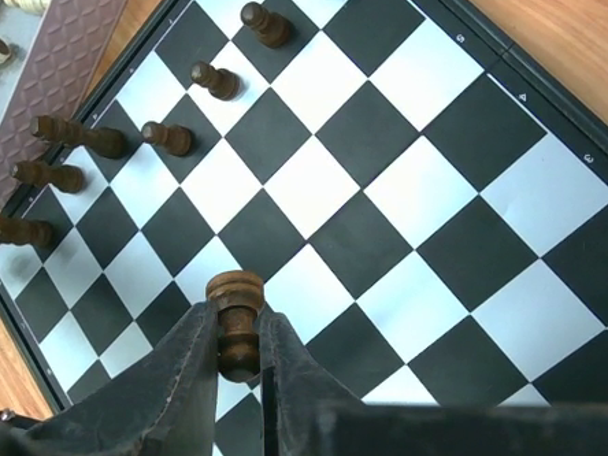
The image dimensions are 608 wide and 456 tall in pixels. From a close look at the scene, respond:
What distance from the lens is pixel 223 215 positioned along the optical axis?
300 mm

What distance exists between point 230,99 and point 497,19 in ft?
0.43

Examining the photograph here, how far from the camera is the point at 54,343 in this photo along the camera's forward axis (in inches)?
13.58

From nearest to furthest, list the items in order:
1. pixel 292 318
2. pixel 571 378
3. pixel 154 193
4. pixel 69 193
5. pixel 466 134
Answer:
pixel 571 378, pixel 466 134, pixel 292 318, pixel 154 193, pixel 69 193

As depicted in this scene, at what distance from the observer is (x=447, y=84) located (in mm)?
259

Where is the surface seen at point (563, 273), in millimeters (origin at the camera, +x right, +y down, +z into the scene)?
(101, 18, 237)

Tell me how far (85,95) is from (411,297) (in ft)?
0.81

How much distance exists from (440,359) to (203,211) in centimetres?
13.8

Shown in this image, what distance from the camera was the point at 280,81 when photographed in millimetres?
291

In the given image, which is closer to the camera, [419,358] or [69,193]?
[419,358]

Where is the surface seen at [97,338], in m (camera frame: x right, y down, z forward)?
(-0.119, 0.064, 0.330)

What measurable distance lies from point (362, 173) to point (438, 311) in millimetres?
70

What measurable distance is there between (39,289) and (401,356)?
0.745 ft

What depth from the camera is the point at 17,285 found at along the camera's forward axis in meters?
0.36

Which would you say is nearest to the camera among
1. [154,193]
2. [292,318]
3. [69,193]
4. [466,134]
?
[466,134]

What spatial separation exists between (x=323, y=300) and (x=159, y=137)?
0.12 metres

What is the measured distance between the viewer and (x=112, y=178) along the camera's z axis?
0.33 metres

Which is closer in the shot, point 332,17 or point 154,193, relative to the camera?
point 332,17

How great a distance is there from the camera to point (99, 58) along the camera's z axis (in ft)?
1.20

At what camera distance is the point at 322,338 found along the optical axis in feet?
0.90

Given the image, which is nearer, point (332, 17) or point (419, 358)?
point (419, 358)

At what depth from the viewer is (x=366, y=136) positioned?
0.891 feet

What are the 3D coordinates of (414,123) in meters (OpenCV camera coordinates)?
(0.048, -0.045, 0.264)
